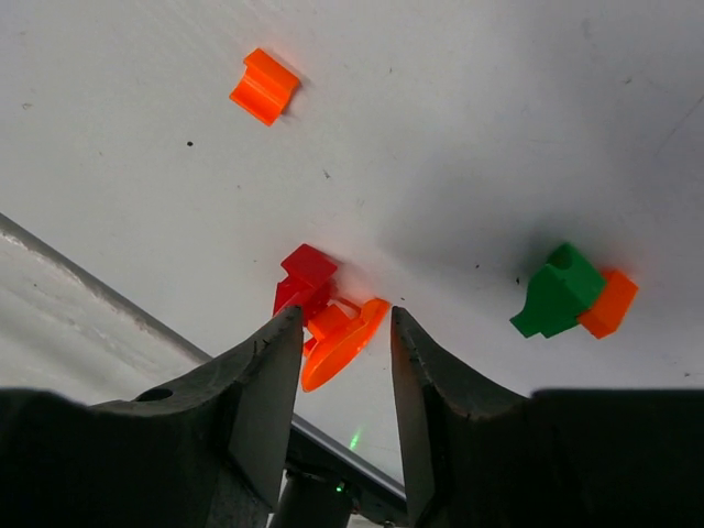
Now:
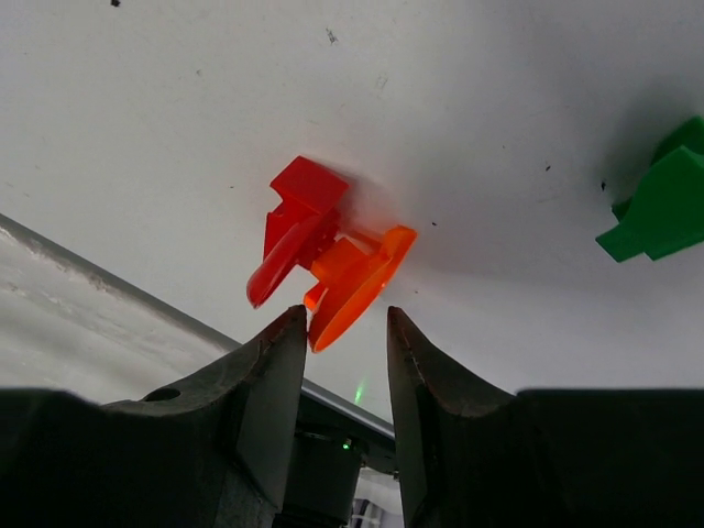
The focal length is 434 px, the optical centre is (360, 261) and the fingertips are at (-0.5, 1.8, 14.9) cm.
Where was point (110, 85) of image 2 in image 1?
[177, 188]
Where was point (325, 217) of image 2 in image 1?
[319, 289]
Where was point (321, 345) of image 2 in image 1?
[312, 386]
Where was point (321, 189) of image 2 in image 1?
[318, 268]
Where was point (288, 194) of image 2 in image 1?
[293, 271]
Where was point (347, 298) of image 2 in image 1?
[332, 348]
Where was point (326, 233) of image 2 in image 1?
[320, 300]
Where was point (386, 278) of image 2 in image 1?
[366, 338]
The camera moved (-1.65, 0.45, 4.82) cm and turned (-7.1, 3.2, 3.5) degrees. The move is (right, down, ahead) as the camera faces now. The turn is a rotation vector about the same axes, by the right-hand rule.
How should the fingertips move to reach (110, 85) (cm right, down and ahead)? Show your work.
Same point in image 1: (177, 188)
Lens distortion: small
Corrected for the turn = (177, 188) rotated by (7.1, -3.2, -3.5) degrees = (136, 141)
Parallax in y = 141 − 85 = 56 px
Pixels from centre = 141 − 261 = -120 px
Depth = (focal length × move down − pixels from centre × move ahead) / parallax = (434 × 0.45 − (-120) × 4.82) / 56 = (195.3 − (-578.4)) / 56 = 773.7 / 56 = 13.8 cm
Right of the camera ≈ -8.1 cm
Down from the camera ≈ -5.7 cm
From the fingertips = (right, down, depth) − fingertips = (-8.1, -5.7, 13.8) − (-0.5, 1.8, 14.9) = (-7.6, -7.5, -1.1) cm
Between the fingers? no
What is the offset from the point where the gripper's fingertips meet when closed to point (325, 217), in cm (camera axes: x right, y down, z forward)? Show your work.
Same point in image 1: (319, 289)
Lens distortion: small
Corrected for the turn = (319, 289) rotated by (7.1, -3.2, -3.5) degrees = (295, 238)
Parallax in x = 295 − 325 = -30 px
Pixels from centre = 295 − 360 = -65 px
Depth = (focal length × move right − pixels from centre × move ahead) / parallax = (434 × (-1.65) − (-65) × 4.82) / (-30) = (-716.1 − (-313.3)) / (-30) = -402.8 / (-30) = 13.4 cm
Right of the camera = (x − centre x) × depth / focal length = (325 − 360) × 13.4 / 434 = -1.1 cm
Down from the camera = (y − centre y) × depth / focal length = (217 − 261) × 13.4 / 434 = -1.4 cm
From the fingertips = (right, down, depth) − fingertips = (-1.1, -1.4, 13.4) − (-0.5, 1.8, 14.9) = (-0.6, -3.2, -1.5) cm
Between the fingers? no
